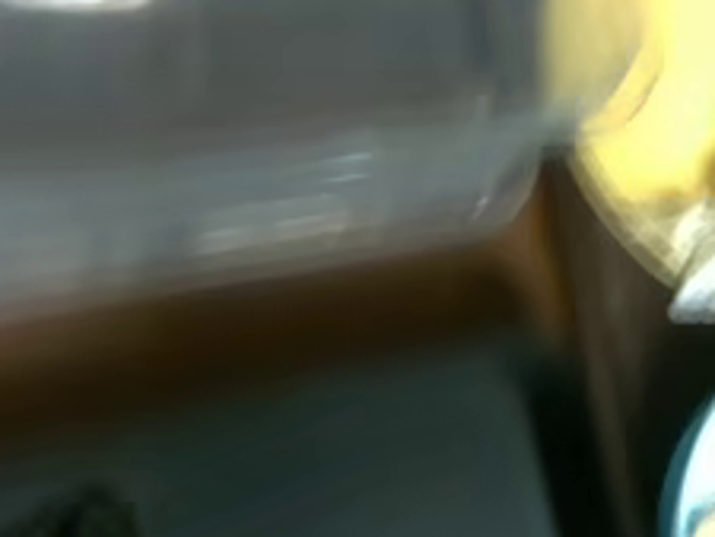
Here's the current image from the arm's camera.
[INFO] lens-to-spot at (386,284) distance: 313 mm
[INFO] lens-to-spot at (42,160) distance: 309 mm
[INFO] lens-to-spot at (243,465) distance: 302 mm
